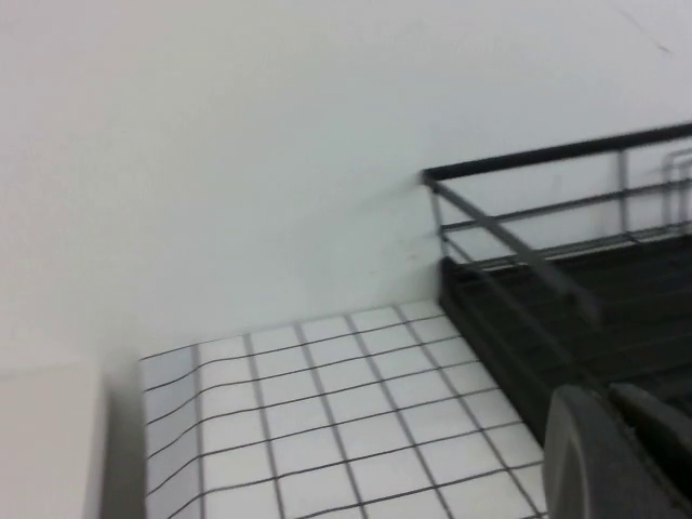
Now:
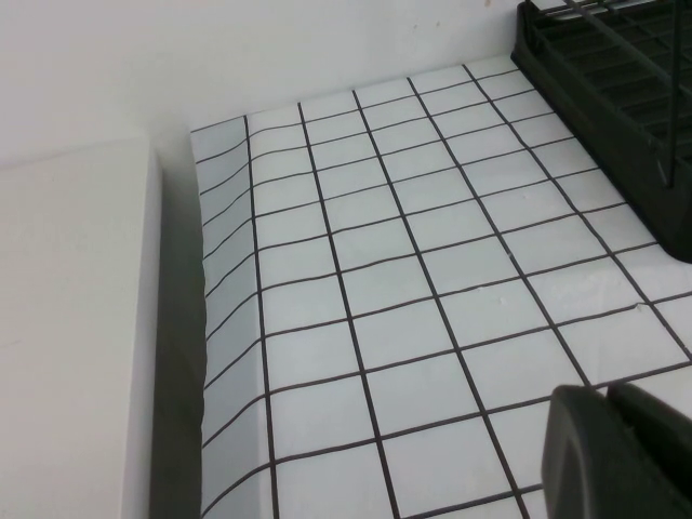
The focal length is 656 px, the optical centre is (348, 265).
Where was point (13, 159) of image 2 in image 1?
out of view
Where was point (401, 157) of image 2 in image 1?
[344, 397]
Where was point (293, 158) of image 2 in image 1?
[240, 393]
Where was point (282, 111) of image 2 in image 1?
[230, 342]
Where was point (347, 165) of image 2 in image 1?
[293, 403]
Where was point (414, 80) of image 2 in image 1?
[354, 318]
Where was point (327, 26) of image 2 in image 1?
[278, 271]
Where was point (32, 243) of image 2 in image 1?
out of view
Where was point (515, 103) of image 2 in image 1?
[444, 348]
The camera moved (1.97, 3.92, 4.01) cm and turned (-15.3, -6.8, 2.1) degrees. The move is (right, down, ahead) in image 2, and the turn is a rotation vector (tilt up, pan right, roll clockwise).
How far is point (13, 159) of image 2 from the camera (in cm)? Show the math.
Same point in image 1: out of view, so can't triangulate
Depth ≈ 52.4 cm
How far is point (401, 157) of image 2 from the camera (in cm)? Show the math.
Same point in image 1: (344, 397)
Lens distortion: small
With the camera's turn undone = (344, 397) rotated by (15.3, 6.8, -2.1) degrees = (424, 219)
Shift in y = 219 - 157 = 62 px
Pixels from centre = 219 - 265 = -46 px
Depth = (focal length × move down - pixels from centre × move ahead) / shift = (656 × 3.92 - (-46) × 4.01) / 62 = (2571.52 - (-184.46)) / 62 = 2755.98 / 62 = 44.5 cm
